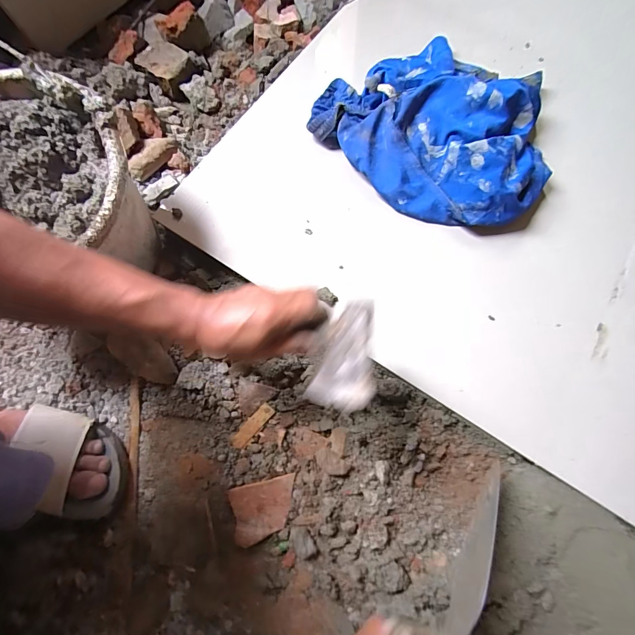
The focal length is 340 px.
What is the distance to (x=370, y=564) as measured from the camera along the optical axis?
1.255 feet

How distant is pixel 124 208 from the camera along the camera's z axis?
0.392 metres

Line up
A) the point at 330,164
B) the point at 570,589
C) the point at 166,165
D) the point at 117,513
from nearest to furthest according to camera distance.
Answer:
the point at 570,589 → the point at 117,513 → the point at 330,164 → the point at 166,165

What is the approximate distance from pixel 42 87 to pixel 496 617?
738 mm

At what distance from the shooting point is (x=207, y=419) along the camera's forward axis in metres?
0.459

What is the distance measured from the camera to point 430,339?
44.0 cm

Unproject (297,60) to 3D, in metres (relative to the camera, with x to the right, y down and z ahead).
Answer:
(-0.034, -0.446, 0.588)

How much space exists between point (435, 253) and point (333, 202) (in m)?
0.167

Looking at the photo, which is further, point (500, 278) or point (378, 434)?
point (500, 278)

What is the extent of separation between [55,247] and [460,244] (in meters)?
0.460

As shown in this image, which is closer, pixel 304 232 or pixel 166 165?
pixel 304 232

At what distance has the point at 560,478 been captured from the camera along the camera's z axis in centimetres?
38.9

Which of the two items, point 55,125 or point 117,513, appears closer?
point 55,125

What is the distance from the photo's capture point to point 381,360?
17.05 inches

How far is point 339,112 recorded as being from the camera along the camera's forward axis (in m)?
0.486

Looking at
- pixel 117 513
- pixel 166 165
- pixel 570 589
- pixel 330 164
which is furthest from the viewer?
pixel 166 165

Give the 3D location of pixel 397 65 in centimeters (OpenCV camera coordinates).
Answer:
(13.1, -41.3, 55.5)

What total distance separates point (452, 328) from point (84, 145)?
0.504 meters

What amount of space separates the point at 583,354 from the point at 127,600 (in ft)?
2.070

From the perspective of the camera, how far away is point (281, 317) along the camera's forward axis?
11.71 inches

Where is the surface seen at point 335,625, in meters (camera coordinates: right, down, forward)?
(0.020, 0.350, 0.385)

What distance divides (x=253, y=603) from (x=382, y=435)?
243 mm

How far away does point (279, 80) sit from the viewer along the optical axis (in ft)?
1.888
